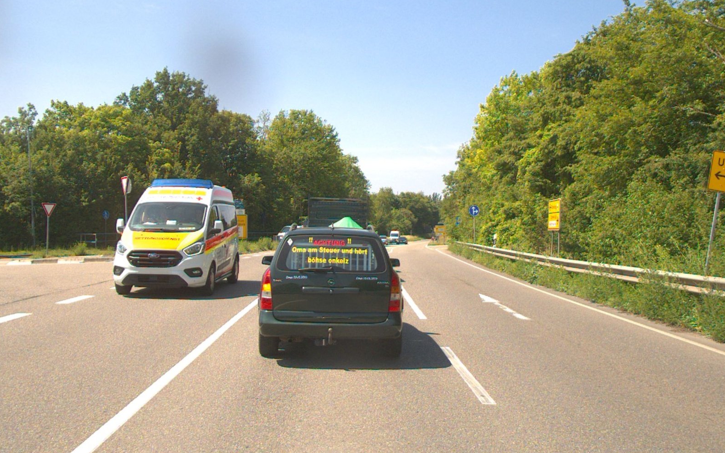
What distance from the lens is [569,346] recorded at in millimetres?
9573

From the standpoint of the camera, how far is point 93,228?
53953 millimetres

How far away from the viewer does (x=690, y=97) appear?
22423 mm

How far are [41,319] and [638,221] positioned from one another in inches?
579

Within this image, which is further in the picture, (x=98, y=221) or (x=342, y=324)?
(x=98, y=221)

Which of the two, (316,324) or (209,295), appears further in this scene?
(209,295)

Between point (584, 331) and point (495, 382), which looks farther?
point (584, 331)

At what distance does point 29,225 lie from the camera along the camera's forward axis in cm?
5029

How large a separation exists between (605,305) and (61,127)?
53.9 metres

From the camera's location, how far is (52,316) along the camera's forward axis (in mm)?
11692

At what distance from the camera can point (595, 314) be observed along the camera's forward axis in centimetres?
1328

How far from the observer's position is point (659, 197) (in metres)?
18.2

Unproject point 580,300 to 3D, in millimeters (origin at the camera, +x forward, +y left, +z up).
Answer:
(16162, -4767, -1530)

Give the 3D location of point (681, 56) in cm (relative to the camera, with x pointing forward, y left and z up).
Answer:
(2123, -915, 464)

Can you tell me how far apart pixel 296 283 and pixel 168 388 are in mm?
1750

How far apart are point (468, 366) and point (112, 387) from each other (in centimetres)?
367

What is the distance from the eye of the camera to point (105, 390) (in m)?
6.56

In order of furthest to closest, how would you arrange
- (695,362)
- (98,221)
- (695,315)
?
(98,221), (695,315), (695,362)

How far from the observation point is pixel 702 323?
1130cm

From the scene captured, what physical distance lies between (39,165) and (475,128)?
30670 millimetres

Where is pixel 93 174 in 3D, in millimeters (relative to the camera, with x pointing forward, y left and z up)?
(53116, 19425, 3586)

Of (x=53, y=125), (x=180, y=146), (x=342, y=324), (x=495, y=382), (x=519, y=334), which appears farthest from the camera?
(x=180, y=146)

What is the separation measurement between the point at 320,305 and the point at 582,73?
2926 centimetres
